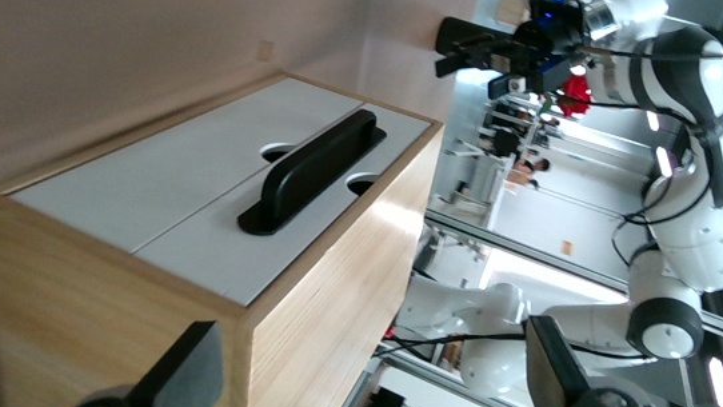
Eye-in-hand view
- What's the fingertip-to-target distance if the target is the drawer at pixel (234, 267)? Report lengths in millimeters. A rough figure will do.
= 172
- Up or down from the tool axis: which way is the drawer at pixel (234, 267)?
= down
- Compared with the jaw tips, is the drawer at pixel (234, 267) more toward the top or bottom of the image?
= top
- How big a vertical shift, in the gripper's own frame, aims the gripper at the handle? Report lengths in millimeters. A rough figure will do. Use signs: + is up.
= 17
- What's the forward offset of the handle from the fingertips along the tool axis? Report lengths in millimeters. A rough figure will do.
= 211
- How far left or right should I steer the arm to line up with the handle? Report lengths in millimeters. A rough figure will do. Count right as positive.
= -65
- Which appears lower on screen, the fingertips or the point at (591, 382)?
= the point at (591, 382)
